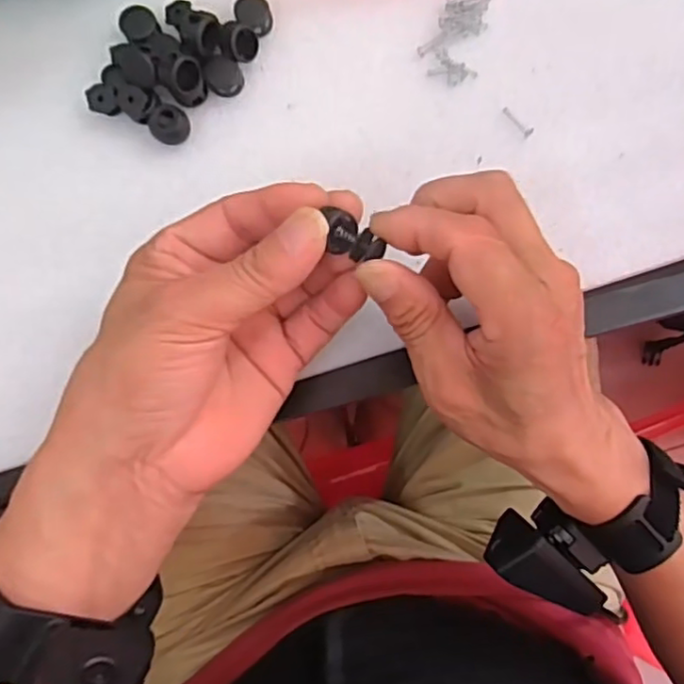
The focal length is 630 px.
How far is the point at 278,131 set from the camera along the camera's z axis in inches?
13.09

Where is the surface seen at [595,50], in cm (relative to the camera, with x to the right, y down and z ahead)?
(13.4, -15.1, 31.9)

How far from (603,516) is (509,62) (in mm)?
232

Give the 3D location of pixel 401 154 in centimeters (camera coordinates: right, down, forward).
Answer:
(3.4, -9.3, 32.4)

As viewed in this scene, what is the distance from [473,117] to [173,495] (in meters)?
0.226

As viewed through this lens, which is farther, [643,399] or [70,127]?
[643,399]

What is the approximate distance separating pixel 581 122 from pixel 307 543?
1.017 feet

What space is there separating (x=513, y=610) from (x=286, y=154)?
31.2 centimetres

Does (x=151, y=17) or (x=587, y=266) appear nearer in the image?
(x=587, y=266)

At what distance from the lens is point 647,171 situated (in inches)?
12.03

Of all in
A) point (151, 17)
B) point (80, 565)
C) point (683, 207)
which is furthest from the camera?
point (151, 17)

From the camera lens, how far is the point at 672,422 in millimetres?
820

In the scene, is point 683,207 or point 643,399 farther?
point 643,399

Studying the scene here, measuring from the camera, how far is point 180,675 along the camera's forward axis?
420 millimetres

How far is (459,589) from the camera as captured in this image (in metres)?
0.403

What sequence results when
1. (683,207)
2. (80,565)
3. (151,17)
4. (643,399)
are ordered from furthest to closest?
(643,399) → (151,17) → (683,207) → (80,565)

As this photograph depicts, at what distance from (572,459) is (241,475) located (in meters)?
0.273

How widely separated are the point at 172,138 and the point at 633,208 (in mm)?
227

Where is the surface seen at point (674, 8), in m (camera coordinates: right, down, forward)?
(0.176, -0.174, 0.315)

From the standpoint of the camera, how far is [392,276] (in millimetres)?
241

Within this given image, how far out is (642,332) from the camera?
1.009 metres

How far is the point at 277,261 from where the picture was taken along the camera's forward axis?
0.242m

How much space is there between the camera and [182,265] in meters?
0.267
